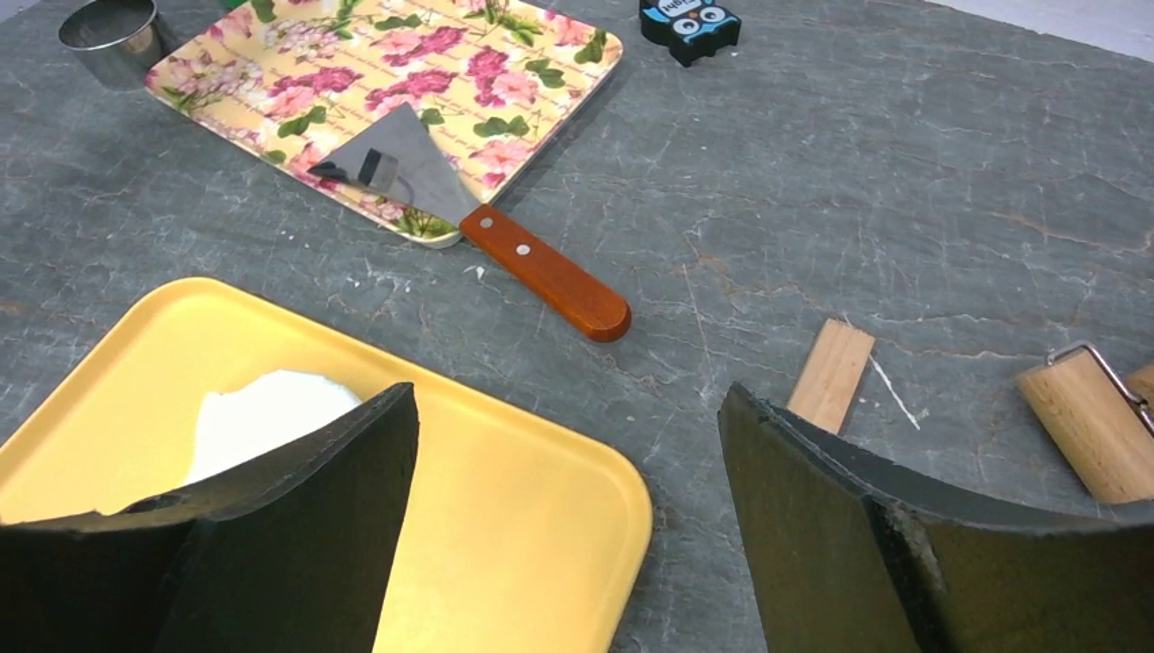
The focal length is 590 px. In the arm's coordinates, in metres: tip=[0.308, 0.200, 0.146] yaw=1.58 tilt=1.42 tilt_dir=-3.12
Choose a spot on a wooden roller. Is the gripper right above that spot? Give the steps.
Wooden roller: pixel (1083, 404)
Spot straight below the gripper: (587, 516)
Error right in the image ≈ 0.212 m
Error up in the image ≈ 0.038 m
Image right, in the arm's axes = (cos(yaw), sin(yaw)) = (cos(1.58), sin(1.58)) = (-0.009, 1.000)
Image up, in the arm's axes = (-sin(yaw), cos(yaw)) = (-1.000, -0.009)
Move = error right × image right + error up × image up = 0.212 × (-0.009, 1.000) + 0.038 × (-1.000, -0.009) = (-0.040, 0.212) m
Goal = tip + move = (0.308, 0.200) + (-0.040, 0.212) = (0.268, 0.412) m
Distance to move = √((-0.040)² + 0.212²) = 0.216 m
Lined up (within 0.02 m)? 0.216 ≥ 0.02, so no
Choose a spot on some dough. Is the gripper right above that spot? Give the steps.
Dough: pixel (253, 418)
Spot straight below the gripper: (587, 516)
Error right in the image ≈ -0.158 m
Error up in the image ≈ 0.042 m
Image right, in the arm's axes = (cos(yaw), sin(yaw)) = (cos(1.58), sin(1.58)) = (-0.009, 1.000)
Image up, in the arm's axes = (-sin(yaw), cos(yaw)) = (-1.000, -0.009)
Move = error right × image right + error up × image up = -0.158 × (-0.009, 1.000) + 0.042 × (-1.000, -0.009) = (-0.041, -0.158) m
Goal = tip + move = (0.308, 0.200) + (-0.041, -0.158) = (0.267, 0.042) m
Distance to move = √((-0.041)² + (-0.158)²) = 0.163 m
Lined up (within 0.02 m)? 0.163 ≥ 0.02, so no
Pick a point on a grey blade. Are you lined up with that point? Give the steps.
Grey blade: pixel (414, 180)
Spot straight below the gripper: (587, 516)
Error right in the image ≈ -0.104 m
Error up in the image ≈ 0.199 m
Image right, in the arm's axes = (cos(yaw), sin(yaw)) = (cos(1.58), sin(1.58)) = (-0.009, 1.000)
Image up, in the arm's axes = (-sin(yaw), cos(yaw)) = (-1.000, -0.009)
Move = error right × image right + error up × image up = -0.104 × (-0.009, 1.000) + 0.199 × (-1.000, -0.009) = (-0.198, -0.106) m
Goal = tip + move = (0.308, 0.200) + (-0.198, -0.106) = (0.110, 0.094) m
Distance to move = √((-0.198)² + (-0.106)²) = 0.225 m
Lined up (within 0.02 m)? 0.225 ≥ 0.02, so no
